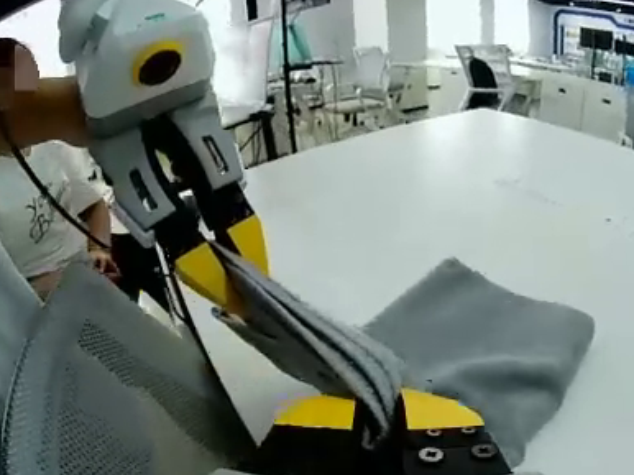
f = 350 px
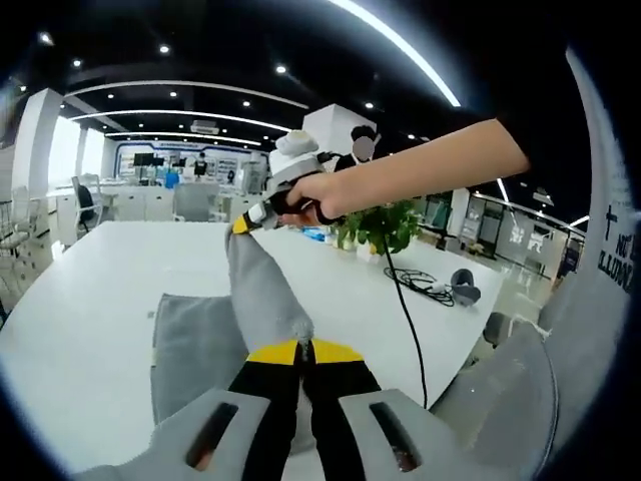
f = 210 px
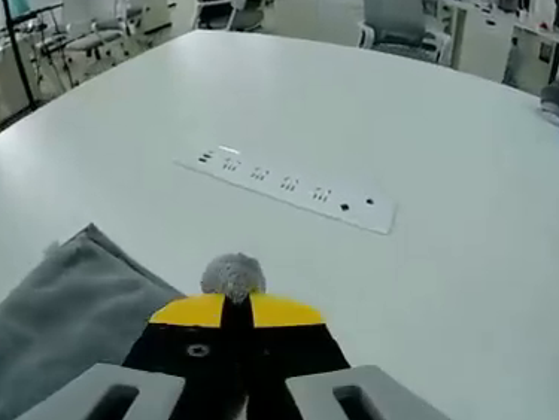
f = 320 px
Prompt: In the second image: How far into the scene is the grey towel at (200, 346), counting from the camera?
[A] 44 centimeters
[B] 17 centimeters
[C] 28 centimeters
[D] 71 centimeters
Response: [C]

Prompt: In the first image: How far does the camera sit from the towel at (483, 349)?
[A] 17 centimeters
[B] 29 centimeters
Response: [B]

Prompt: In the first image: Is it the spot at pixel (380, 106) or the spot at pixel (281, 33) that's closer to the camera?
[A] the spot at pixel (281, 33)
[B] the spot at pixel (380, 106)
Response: [A]

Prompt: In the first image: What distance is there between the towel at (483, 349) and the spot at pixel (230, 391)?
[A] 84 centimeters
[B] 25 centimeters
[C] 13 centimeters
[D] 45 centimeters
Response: [B]

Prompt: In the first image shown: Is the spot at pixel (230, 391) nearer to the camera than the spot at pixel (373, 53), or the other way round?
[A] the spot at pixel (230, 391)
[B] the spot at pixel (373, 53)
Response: [A]

